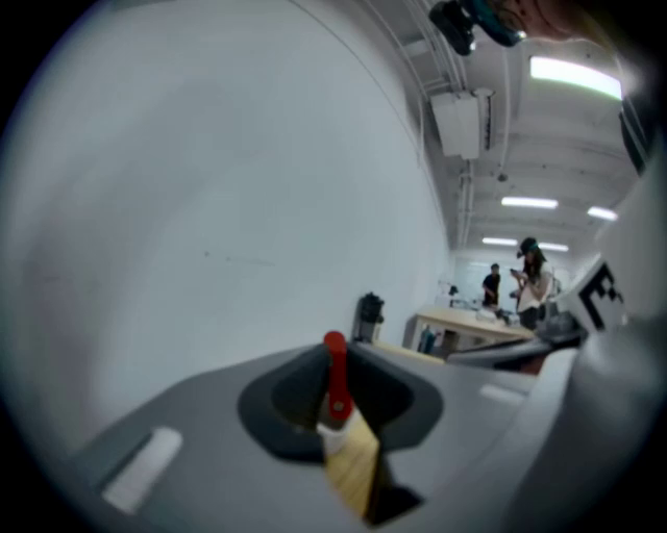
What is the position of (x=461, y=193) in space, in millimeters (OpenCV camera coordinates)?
(2332, -1336, 2274)

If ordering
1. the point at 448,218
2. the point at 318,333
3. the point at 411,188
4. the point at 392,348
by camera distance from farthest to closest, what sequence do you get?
1. the point at 448,218
2. the point at 411,188
3. the point at 392,348
4. the point at 318,333

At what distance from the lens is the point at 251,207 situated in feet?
0.898

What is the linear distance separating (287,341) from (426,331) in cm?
207.7

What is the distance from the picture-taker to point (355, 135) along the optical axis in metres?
0.488

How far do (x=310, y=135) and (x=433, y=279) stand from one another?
8.000ft

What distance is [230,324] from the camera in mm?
259

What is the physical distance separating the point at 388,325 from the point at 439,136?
249.0cm

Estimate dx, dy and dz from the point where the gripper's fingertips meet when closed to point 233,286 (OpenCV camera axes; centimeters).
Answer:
(-19.3, -1.4, 15.3)

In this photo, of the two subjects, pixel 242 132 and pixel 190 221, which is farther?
pixel 242 132

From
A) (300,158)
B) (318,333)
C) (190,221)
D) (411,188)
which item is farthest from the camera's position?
(411,188)

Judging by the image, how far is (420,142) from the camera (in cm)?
116.9

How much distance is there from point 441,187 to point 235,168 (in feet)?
11.041

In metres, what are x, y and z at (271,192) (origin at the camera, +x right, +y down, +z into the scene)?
(-0.130, -0.154, 0.299)

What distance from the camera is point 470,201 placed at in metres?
2.299

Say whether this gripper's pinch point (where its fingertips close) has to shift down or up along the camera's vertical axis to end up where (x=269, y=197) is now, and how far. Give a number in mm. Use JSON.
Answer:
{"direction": "up", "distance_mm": 195}

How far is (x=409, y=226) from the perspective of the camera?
39.09 inches

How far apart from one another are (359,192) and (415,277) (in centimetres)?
100.2

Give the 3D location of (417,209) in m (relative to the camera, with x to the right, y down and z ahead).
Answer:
(0.681, -0.458, 1.159)

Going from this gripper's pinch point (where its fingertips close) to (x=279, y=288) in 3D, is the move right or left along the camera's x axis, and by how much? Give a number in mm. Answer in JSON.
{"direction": "left", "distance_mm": 128}

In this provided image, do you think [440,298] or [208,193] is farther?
[440,298]

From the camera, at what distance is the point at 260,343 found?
0.306 metres

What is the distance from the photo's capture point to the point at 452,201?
8.686 ft

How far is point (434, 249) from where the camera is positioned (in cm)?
196.2

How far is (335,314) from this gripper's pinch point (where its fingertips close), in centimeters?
39.2

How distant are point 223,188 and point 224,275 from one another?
0.155 m

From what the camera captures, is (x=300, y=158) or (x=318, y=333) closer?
(x=300, y=158)
